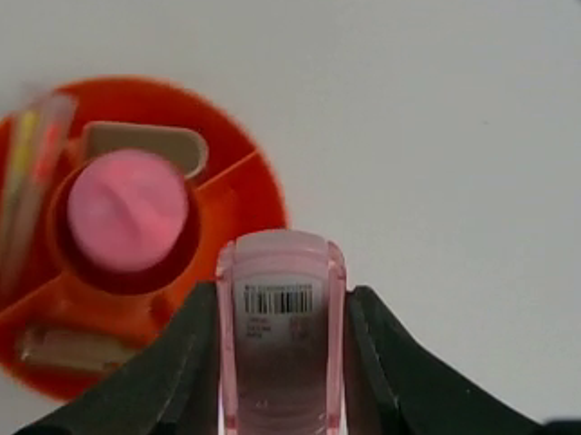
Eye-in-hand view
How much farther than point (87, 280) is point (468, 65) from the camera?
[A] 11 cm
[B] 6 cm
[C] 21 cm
C
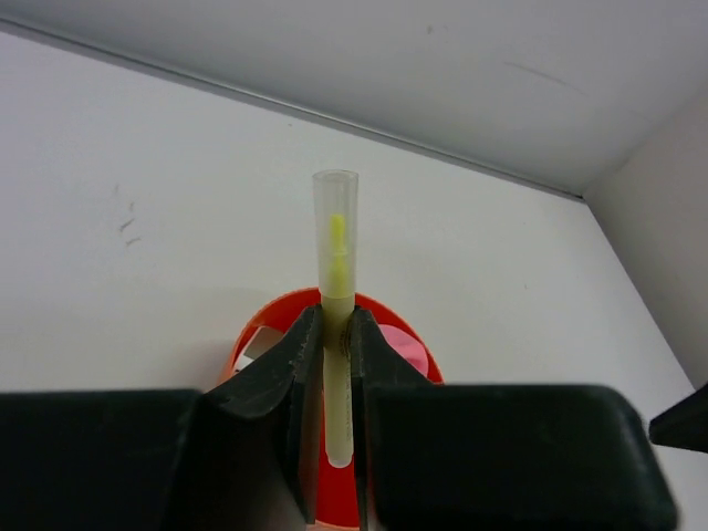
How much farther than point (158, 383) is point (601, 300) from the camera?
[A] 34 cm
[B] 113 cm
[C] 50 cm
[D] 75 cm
A
